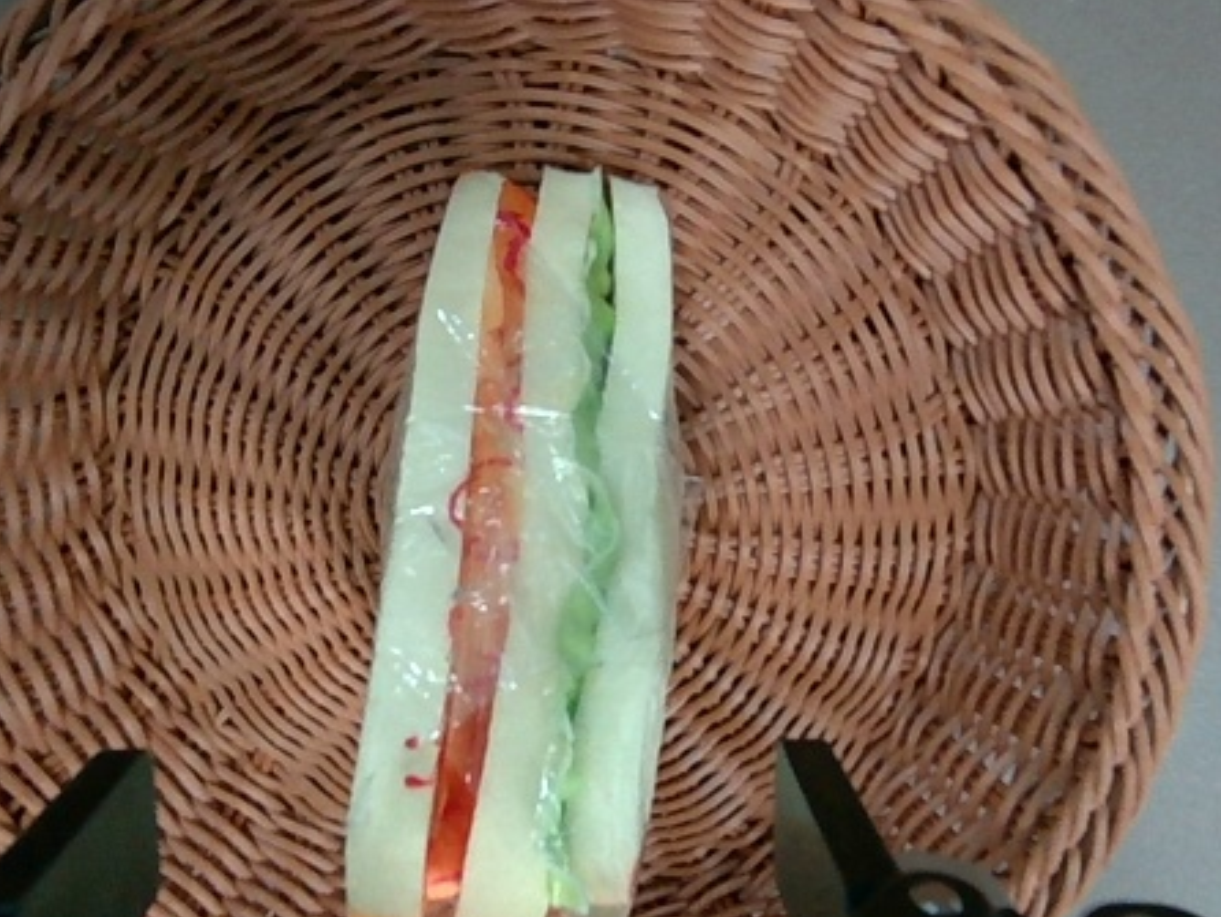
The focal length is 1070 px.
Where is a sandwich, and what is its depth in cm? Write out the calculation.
Location: (524, 614)
Endpoints: (388, 559), (670, 596)
Size in pixels = √((670 - 388)² + (596 - 559)²) = 284 px
Actual size ≈ 4.9 cm
Depth = focal length · actual size / size in pixels = 1070 · 4.9 / 284 = 18.5 cm
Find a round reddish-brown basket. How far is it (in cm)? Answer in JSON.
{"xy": [124, 373], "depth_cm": 26.6}
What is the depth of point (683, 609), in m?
0.263
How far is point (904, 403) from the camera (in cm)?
25.2
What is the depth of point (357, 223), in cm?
25.2
